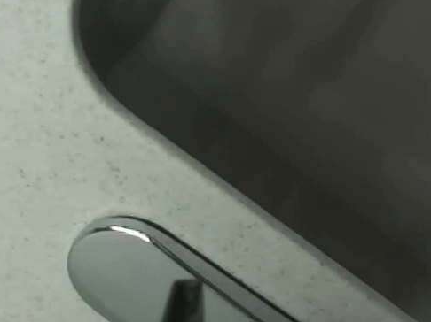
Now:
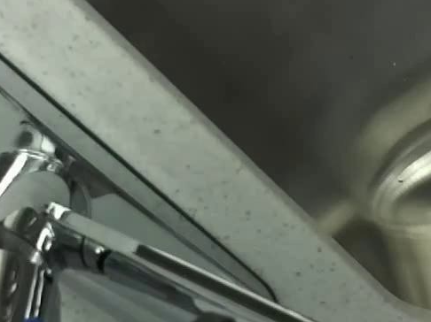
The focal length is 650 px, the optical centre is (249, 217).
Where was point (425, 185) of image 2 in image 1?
out of view
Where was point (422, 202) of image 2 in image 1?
out of view
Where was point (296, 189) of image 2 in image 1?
out of view
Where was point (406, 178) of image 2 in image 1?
out of view
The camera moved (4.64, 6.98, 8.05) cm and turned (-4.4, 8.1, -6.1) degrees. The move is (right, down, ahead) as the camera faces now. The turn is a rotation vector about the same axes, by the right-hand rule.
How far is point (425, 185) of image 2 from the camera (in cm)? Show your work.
Match in image 1: out of view, so can't triangulate
Estimated depth ~ 39.7 cm
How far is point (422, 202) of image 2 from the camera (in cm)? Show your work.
Match in image 1: out of view, so can't triangulate
Estimated depth ~ 39.7 cm
